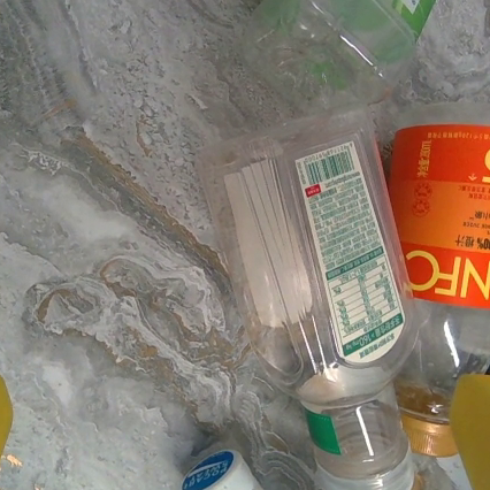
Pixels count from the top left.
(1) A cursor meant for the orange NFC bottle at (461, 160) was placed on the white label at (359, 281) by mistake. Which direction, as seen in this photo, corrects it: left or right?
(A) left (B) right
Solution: (B) right
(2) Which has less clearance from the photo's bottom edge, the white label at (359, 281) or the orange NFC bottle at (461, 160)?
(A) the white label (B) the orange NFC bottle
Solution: (A) the white label
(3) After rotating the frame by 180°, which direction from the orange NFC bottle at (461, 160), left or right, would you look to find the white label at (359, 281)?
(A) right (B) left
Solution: (A) right
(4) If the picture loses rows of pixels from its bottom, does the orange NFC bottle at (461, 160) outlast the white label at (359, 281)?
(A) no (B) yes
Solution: (B) yes
